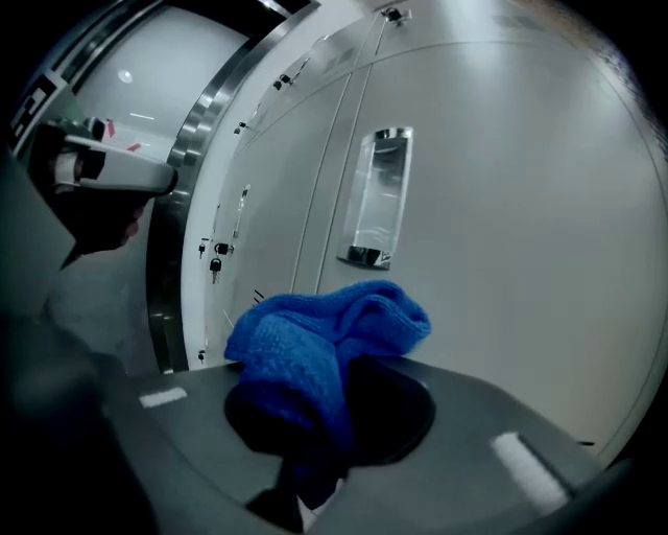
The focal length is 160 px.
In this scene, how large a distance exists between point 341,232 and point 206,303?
581mm

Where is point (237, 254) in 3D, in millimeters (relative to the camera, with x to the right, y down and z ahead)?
(-181, -23, 265)

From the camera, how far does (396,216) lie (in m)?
0.091

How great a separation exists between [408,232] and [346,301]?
2.15 inches

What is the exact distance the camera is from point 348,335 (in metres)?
0.090

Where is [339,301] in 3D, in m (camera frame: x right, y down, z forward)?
(0.003, 0.021, 0.092)

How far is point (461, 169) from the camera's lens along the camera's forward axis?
0.067 meters

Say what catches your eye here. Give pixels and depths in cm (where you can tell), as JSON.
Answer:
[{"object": "handle", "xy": [379, 199], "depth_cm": 9.8}, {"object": "cloth", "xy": [324, 335]}]

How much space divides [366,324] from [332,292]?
3.9cm

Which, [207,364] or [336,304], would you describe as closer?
[336,304]

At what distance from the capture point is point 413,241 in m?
0.084

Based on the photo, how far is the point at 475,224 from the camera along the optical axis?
0.208 feet

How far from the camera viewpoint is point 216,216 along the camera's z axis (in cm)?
47.5

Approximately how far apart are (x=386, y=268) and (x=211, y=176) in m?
0.705

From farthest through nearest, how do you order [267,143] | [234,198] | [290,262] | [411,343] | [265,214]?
[234,198]
[267,143]
[265,214]
[290,262]
[411,343]

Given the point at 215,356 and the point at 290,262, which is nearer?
the point at 290,262

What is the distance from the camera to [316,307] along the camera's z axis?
0.301 ft

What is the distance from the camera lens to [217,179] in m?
0.476
